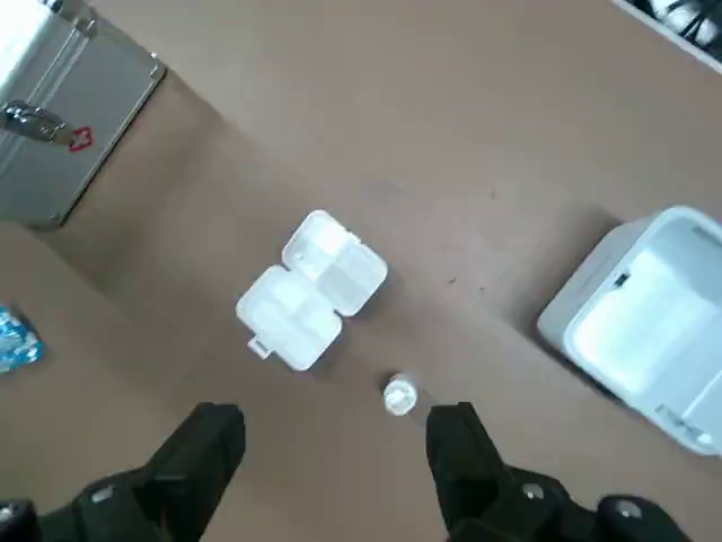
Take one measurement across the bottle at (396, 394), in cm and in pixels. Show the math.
Real size ≈ 3.7 cm
Endpoints: (382, 394), (419, 394)
Size in the image = 419 − 382 = 37 px
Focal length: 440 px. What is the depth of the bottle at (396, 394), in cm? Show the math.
Distance = focal length × real size / size in the image = 440 × 3.7 / 37 = 44.0 cm
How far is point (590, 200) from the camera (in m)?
0.454
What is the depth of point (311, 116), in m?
0.500
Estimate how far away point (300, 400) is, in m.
0.505
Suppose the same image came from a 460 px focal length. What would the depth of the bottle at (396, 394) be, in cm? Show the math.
Distance = focal length × real size / size in the image = 460 × 3.7 / 37 = 46.0 cm
